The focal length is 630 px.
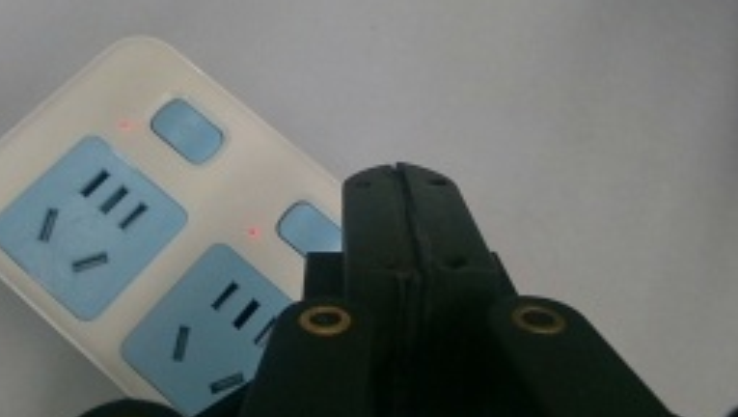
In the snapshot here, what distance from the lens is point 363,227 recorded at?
0.284 ft

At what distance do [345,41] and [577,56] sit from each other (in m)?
0.083

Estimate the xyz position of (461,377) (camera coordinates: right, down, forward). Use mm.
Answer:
(11, 21, 79)

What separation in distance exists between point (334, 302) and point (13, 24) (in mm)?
173

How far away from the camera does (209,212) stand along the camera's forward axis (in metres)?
0.155

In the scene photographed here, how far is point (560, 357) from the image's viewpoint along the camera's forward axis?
65 mm

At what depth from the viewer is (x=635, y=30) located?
232mm

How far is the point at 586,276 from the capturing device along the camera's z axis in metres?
0.200

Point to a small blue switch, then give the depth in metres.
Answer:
[189, 134], 0.160 metres

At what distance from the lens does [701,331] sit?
20.2 cm

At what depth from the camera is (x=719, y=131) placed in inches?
8.87

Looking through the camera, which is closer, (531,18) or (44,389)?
(44,389)

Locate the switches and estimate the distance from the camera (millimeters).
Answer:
(311,224), 159 millimeters

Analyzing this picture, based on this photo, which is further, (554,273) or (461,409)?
(554,273)

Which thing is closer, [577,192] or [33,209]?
[33,209]

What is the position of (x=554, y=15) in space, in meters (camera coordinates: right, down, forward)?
(0.067, -0.070, 0.227)

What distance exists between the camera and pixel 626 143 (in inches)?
8.55
